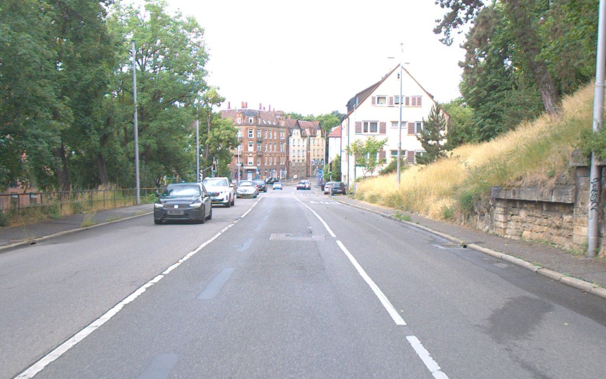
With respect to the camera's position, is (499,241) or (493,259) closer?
(493,259)

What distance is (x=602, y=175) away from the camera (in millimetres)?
12908

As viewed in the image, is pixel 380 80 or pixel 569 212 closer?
pixel 569 212

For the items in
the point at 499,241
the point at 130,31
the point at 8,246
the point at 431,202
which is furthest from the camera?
the point at 130,31

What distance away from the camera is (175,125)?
4950 cm

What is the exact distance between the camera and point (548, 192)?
1501 centimetres

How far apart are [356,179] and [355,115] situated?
9.92m

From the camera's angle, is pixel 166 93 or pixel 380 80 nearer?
pixel 166 93

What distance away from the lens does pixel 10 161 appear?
22.9 meters

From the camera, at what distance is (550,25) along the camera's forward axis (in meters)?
22.9

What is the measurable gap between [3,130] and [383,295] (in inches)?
612

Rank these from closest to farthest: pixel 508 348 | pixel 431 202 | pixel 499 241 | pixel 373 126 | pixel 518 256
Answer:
pixel 508 348 → pixel 518 256 → pixel 499 241 → pixel 431 202 → pixel 373 126

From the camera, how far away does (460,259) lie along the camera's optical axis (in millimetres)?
13844

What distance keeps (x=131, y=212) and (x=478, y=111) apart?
42.0 metres

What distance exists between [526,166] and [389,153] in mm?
56198

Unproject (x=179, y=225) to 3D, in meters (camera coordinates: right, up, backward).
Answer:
(-4.29, -1.17, -23.69)

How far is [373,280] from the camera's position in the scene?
34.5 feet

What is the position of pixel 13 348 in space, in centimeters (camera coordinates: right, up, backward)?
(-267, -140, -629)

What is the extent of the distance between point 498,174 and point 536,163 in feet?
9.30

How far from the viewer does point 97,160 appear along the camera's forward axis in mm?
38459

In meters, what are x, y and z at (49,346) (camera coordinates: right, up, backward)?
(-2.37, -1.40, -6.39)

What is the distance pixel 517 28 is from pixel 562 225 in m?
13.5

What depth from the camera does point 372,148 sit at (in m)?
65.0
